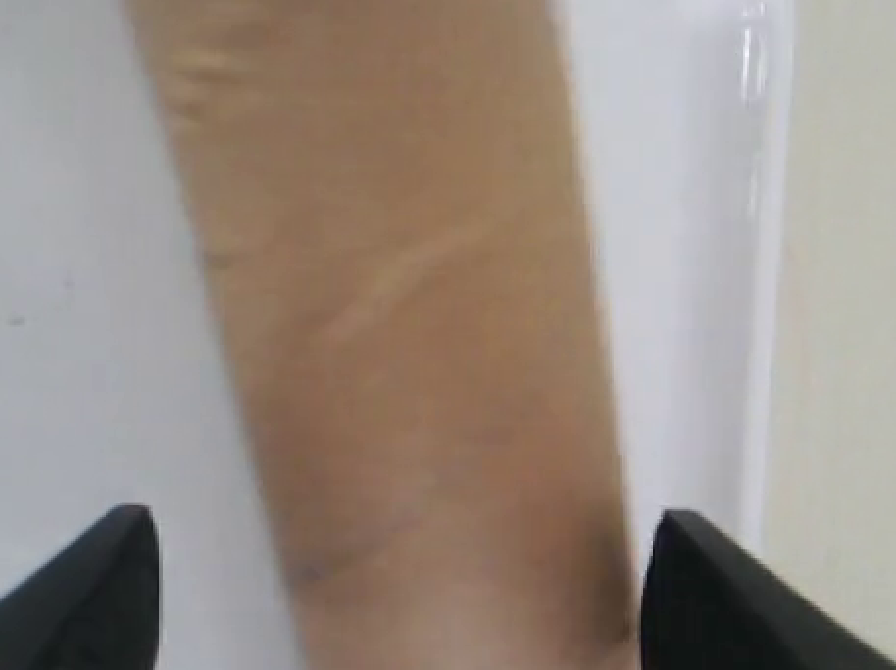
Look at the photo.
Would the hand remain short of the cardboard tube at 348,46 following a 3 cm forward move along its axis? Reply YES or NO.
YES
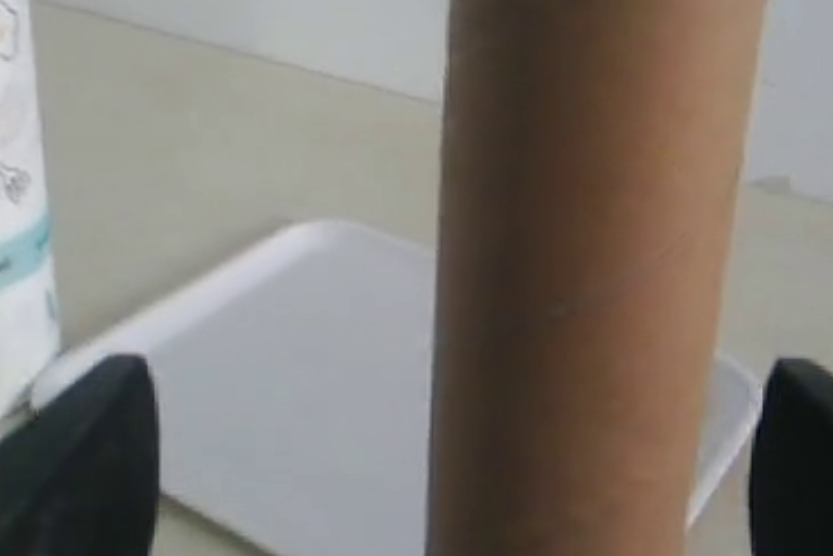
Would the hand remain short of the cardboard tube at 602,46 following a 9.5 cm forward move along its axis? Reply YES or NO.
NO
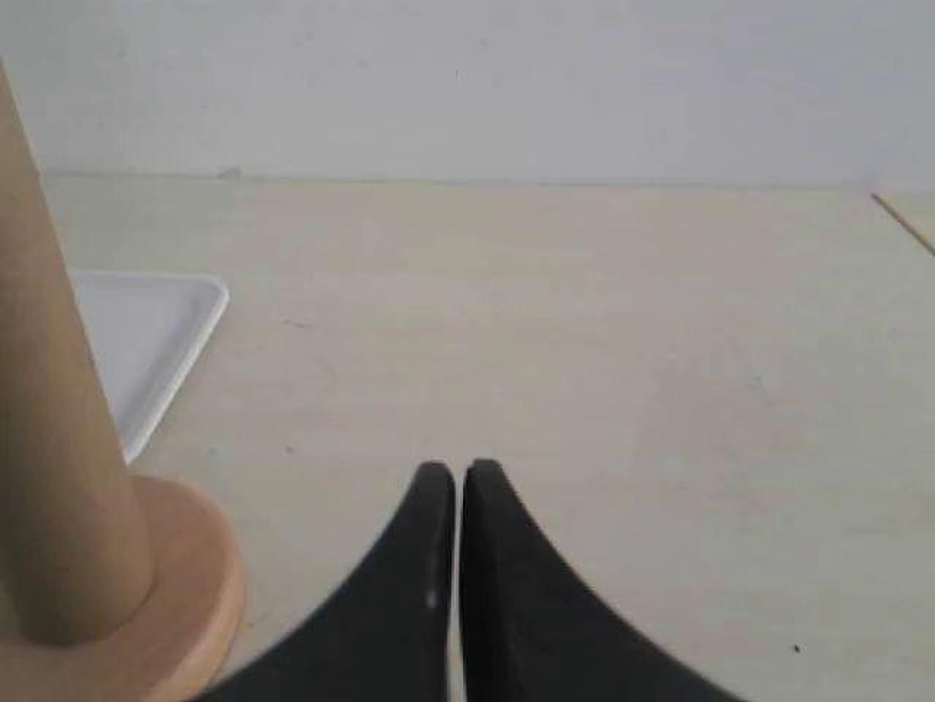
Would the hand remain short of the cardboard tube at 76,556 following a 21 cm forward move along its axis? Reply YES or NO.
NO
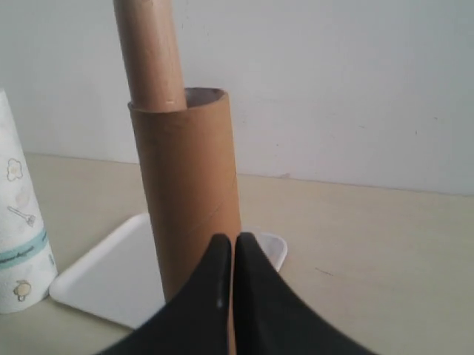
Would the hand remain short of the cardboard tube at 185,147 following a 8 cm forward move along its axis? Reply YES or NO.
NO
